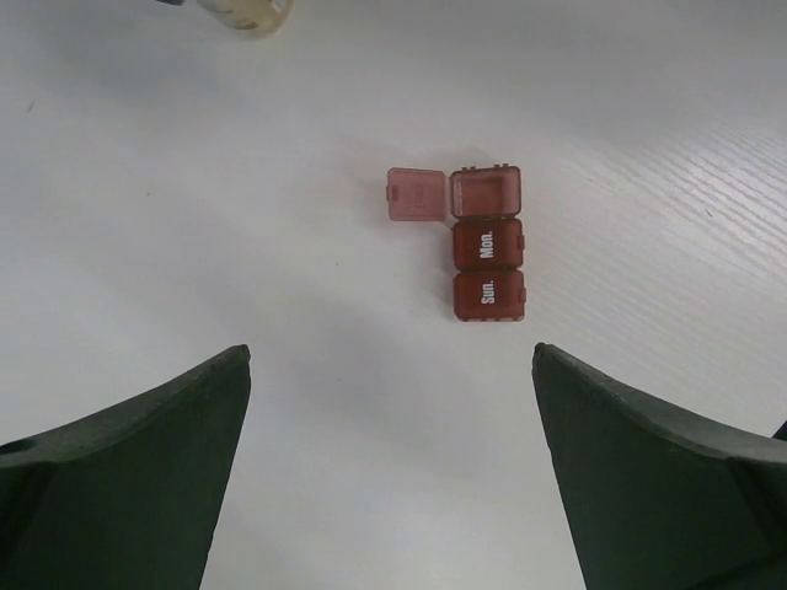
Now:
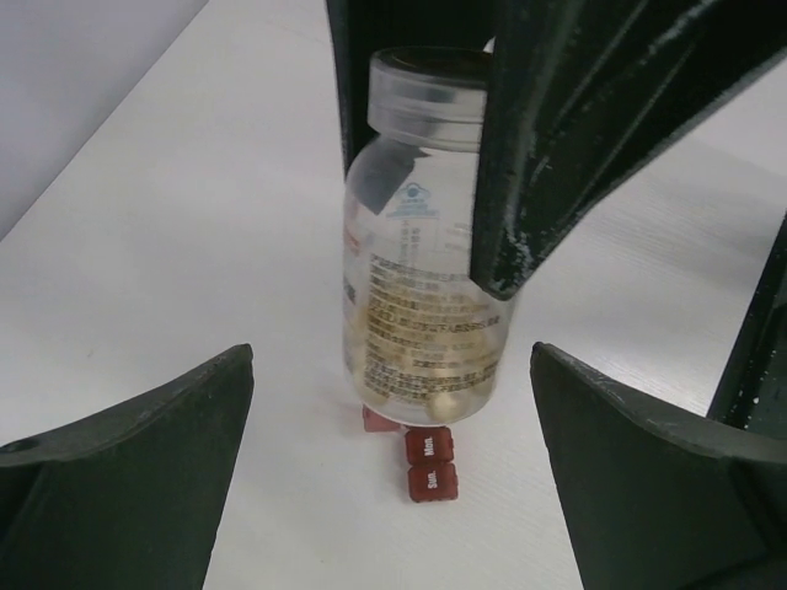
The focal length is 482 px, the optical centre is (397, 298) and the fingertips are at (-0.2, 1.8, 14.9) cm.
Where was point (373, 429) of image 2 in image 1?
[405, 217]
